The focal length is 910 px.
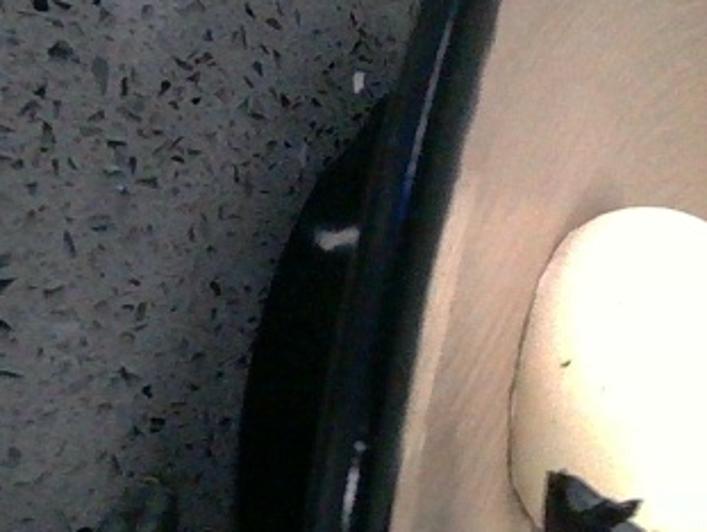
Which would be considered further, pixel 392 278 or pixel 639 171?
pixel 639 171

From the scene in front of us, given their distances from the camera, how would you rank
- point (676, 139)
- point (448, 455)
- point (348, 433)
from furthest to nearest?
point (676, 139), point (448, 455), point (348, 433)

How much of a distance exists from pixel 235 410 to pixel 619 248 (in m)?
0.062

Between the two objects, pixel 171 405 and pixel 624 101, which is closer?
pixel 171 405

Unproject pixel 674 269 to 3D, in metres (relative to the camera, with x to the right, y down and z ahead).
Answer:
(0.046, 0.001, 0.137)

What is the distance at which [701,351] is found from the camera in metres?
0.130

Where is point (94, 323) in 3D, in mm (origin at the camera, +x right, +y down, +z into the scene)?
(-29, 6, 98)

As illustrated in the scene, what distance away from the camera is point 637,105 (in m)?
0.167

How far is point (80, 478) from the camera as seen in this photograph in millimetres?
99

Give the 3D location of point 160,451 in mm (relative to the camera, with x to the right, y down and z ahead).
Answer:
(-24, 23, 110)

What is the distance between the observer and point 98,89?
96 mm

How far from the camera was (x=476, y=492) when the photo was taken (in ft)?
0.437

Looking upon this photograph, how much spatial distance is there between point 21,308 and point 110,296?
1.3 centimetres

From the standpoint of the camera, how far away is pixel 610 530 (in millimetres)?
88

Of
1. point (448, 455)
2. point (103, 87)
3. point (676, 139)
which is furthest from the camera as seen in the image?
point (676, 139)

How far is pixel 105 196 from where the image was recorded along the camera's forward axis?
98 mm

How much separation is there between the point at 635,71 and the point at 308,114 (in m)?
0.064

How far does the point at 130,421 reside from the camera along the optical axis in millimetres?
105

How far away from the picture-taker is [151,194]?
104 mm

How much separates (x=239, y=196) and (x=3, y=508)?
4.9 cm

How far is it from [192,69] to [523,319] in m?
0.063

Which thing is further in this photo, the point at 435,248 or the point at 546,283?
the point at 546,283
